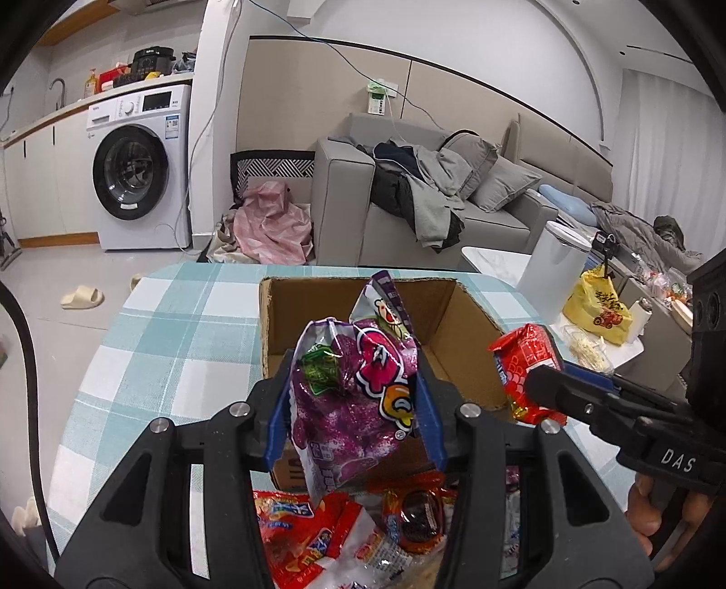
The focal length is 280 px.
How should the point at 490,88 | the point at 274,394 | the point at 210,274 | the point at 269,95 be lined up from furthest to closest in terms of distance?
the point at 490,88 → the point at 269,95 → the point at 210,274 → the point at 274,394

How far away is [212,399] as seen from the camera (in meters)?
0.27

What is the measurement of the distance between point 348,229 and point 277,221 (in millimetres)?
655

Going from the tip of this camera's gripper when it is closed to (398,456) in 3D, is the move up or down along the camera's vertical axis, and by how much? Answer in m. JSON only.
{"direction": "down", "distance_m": 0.095}

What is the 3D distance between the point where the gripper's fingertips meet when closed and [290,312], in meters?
0.18

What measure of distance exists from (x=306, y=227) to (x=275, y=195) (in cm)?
40.0

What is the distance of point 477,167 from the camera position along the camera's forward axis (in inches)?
64.81

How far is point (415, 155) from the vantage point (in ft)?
4.98

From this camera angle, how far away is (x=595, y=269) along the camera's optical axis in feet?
2.47

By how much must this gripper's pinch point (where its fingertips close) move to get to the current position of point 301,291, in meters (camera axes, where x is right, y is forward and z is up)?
(-0.056, 0.159, 0.026)

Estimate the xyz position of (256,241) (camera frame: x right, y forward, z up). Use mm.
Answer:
(-485, 1292, 204)

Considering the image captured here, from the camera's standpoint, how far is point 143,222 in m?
1.12

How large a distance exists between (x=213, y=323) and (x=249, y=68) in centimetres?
189.8

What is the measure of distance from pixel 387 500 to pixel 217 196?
4.810ft

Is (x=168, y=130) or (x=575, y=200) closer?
(x=168, y=130)

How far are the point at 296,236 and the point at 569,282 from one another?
1275mm

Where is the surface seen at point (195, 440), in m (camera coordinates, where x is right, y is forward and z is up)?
(-0.047, 0.062, -0.046)

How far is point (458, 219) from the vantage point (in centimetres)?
130.1

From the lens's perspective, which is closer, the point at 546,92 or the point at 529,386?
the point at 529,386

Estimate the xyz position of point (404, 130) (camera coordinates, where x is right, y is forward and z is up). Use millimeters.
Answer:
(355, 1784, 1112)

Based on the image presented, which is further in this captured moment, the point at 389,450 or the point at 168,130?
the point at 168,130

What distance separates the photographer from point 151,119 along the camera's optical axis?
851mm

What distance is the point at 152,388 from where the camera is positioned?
25.0 cm

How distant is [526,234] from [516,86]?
5.105 feet

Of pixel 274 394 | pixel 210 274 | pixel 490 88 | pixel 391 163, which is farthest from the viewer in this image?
pixel 490 88

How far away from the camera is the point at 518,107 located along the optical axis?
74.52 inches

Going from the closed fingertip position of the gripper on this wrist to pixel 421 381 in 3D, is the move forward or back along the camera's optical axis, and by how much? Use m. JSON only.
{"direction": "back", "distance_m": 0.038}
